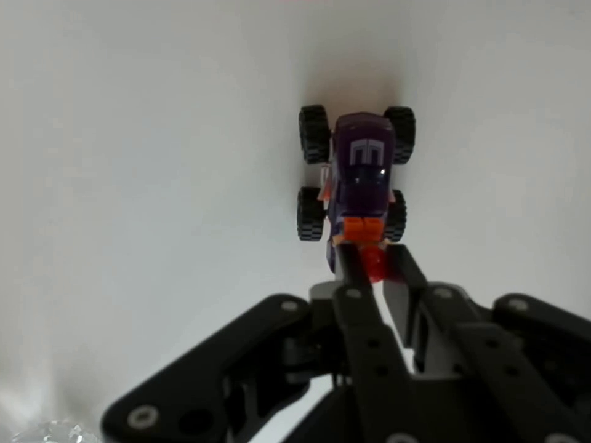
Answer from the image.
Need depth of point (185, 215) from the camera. 23.8 cm
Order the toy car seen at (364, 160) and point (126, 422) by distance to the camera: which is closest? point (126, 422)
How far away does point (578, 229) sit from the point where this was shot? 25.1 cm
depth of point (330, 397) 9.2 cm
